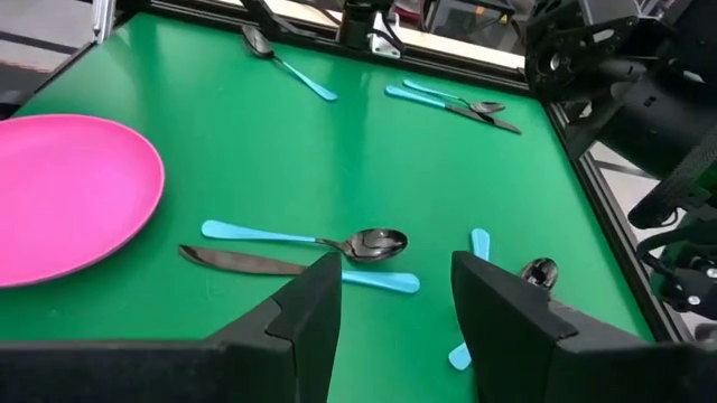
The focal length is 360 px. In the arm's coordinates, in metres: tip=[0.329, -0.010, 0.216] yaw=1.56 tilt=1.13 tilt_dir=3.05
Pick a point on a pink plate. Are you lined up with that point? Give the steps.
Pink plate: at (81, 166)
Going straight down, the gripper lands: below the picture
Offset right in the picture: about -0.261 m
Offset up in the picture: about 0.213 m
Picture right, in the arm's axes = (cos(yaw), sin(yaw)) = (cos(1.56), sin(1.56)) = (0.011, 1.000)
Picture up, in the arm's axes = (-sin(yaw), cos(yaw)) = (-1.000, 0.011)
Move = offset right * picture right + offset up * picture up = -0.261 * (0.011, 1.000) + 0.213 * (-1.000, 0.011) = (-0.216, -0.259) m
Target = tip + move = (0.329, -0.010) + (-0.216, -0.259) = (0.113, -0.269) m
Length of the move = sqrt((-0.216)^2 + (-0.259)^2) = 0.337 m
Lined up (within 0.02 m)? 0.337 >= 0.02, so no
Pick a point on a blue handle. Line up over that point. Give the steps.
Blue handle: at (217, 230)
Going straight down, the gripper lands: below the picture
Offset right in the picture: about -0.115 m
Offset up in the picture: about 0.162 m
Picture right, in the arm's axes = (cos(yaw), sin(yaw)) = (cos(1.56), sin(1.56)) = (0.011, 1.000)
Picture up, in the arm's axes = (-sin(yaw), cos(yaw)) = (-1.000, 0.011)
Move = offset right * picture right + offset up * picture up = -0.115 * (0.011, 1.000) + 0.162 * (-1.000, 0.011) = (-0.163, -0.113) m
Target = tip + move = (0.329, -0.010) + (-0.163, -0.113) = (0.166, -0.123) m
Length of the move = sqrt((-0.163)^2 + (-0.113)^2) = 0.198 m
Already lined up (within 0.02 m)? 0.198 >= 0.02, so no
